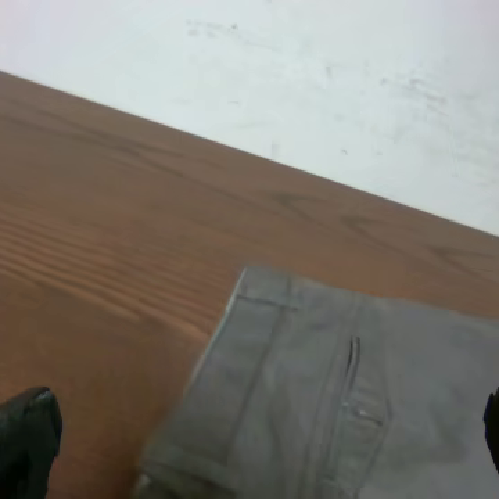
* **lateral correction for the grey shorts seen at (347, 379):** right
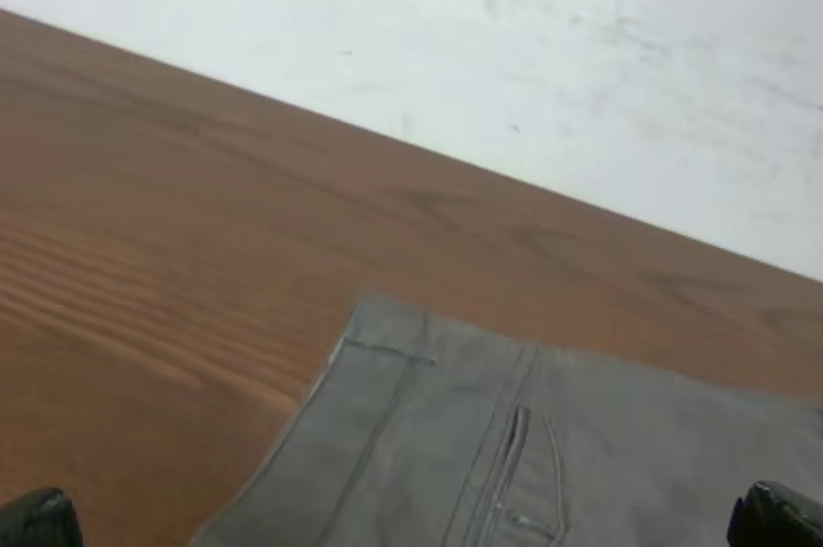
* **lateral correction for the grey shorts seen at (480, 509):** right
